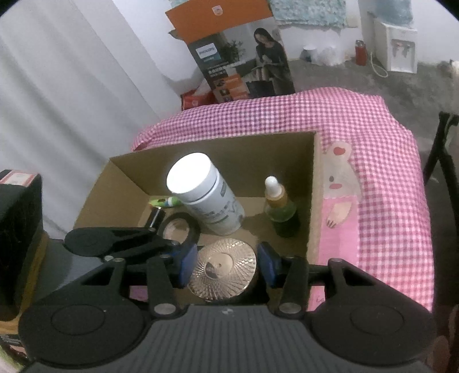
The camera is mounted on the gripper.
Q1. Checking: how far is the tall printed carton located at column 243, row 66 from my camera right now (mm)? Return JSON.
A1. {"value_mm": 890}

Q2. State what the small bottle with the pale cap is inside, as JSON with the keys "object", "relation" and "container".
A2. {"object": "small bottle with a pale cap", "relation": "in", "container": "open cardboard box"}

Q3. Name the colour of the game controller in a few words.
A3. Mostly black

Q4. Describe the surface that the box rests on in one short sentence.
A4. The box rests on a surface covered with a pink and white checked cloth.

